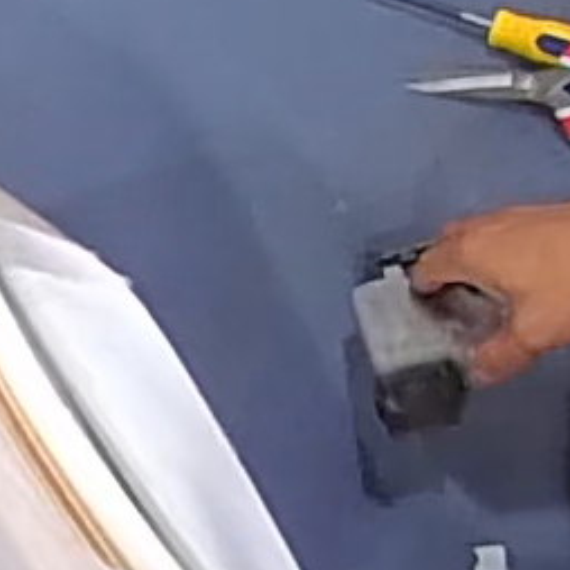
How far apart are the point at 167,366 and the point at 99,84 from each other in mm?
320

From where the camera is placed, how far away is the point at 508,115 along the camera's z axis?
2.647 ft

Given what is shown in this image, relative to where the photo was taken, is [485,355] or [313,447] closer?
[485,355]

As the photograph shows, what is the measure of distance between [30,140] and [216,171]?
0.406 feet

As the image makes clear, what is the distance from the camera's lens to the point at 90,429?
0.56 m

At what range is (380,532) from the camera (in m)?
0.72

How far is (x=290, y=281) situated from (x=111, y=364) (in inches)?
8.96

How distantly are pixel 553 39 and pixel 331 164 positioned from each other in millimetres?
163

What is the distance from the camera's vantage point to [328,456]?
743 mm

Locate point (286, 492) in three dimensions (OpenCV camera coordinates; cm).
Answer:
(0.1, 11.9, 73.1)

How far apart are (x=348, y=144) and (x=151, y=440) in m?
0.31

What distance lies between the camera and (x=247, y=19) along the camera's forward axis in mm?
854

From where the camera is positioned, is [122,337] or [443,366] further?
[443,366]

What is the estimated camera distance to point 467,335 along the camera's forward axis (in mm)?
691

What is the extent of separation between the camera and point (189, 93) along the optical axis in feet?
2.72

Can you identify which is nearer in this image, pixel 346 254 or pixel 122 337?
pixel 122 337

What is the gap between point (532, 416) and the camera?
2.478ft

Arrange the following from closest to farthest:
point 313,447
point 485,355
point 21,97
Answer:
point 485,355
point 313,447
point 21,97

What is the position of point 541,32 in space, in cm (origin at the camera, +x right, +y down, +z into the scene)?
(16.5, -16.2, 80.9)

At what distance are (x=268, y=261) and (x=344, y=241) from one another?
0.05m

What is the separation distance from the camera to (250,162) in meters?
0.81

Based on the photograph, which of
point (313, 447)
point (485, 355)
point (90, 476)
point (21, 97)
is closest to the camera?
point (90, 476)

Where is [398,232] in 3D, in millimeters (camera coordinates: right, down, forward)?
(71, -33, 792)
